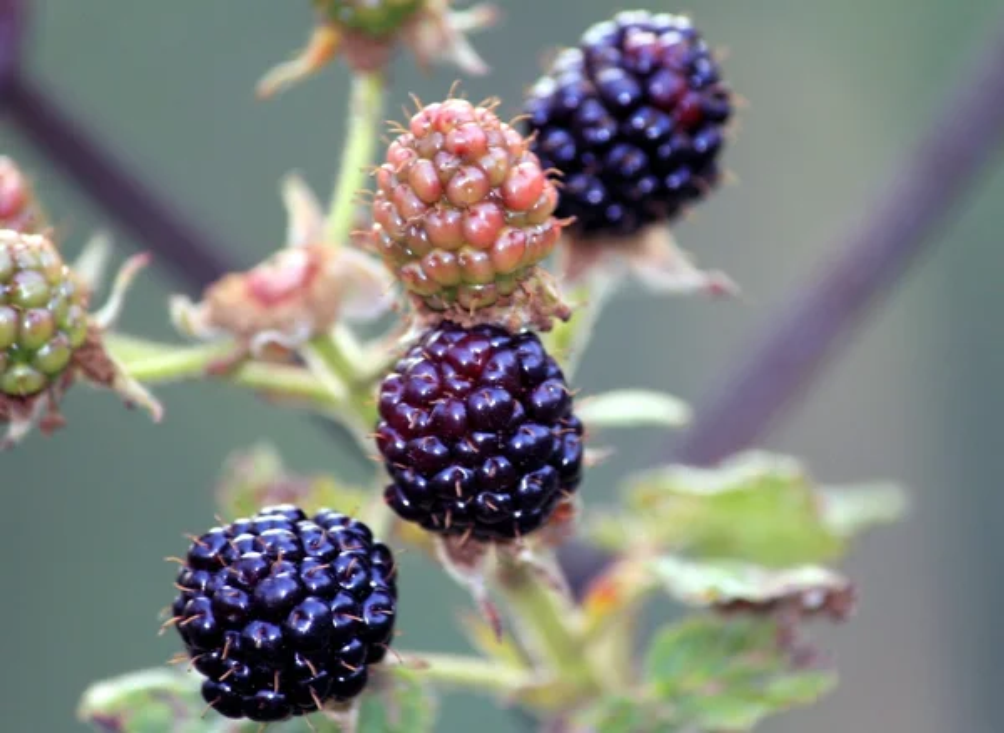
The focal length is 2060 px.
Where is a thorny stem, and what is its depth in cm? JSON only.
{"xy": [355, 153], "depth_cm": 15.6}
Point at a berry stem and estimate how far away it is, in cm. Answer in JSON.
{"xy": [203, 363], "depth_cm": 14.6}
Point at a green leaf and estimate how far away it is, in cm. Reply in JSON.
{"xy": [743, 512], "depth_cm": 18.0}
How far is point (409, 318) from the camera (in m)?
0.140
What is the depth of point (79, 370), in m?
0.142
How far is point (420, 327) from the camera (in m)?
0.139
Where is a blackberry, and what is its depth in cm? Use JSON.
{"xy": [631, 123], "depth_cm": 15.0}
